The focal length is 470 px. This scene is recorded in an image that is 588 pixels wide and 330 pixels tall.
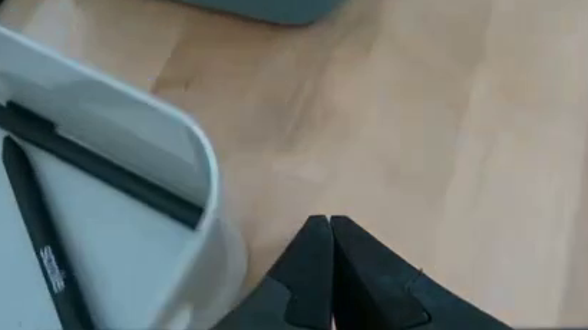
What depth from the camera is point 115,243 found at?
7.35 inches

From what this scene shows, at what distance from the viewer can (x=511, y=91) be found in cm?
19.7

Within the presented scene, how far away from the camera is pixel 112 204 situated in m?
0.193

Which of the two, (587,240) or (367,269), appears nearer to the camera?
(367,269)

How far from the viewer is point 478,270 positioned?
16.9 cm

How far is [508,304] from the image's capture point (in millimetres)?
164

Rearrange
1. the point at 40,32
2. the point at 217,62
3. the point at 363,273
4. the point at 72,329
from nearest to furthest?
the point at 363,273, the point at 72,329, the point at 217,62, the point at 40,32

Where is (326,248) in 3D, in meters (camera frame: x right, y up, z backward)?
(0.006, -0.016, -0.086)

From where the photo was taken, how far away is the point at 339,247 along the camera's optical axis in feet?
0.287

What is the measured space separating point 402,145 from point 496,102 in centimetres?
4.5

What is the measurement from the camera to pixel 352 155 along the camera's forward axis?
0.634ft

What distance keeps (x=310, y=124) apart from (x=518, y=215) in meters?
0.090

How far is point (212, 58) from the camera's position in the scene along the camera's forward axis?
0.726 ft

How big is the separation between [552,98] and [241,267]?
0.145 m

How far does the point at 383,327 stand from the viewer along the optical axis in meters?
0.065

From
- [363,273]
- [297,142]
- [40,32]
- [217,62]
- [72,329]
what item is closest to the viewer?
[363,273]

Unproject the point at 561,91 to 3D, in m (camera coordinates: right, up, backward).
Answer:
(0.112, 0.031, -0.194)

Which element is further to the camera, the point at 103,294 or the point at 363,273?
the point at 103,294

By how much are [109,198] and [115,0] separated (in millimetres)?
114

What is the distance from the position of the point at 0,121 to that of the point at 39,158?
0.023 m

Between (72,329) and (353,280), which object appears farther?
(72,329)

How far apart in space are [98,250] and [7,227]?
4.5 cm

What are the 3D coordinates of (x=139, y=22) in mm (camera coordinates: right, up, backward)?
(-79, 73, -236)
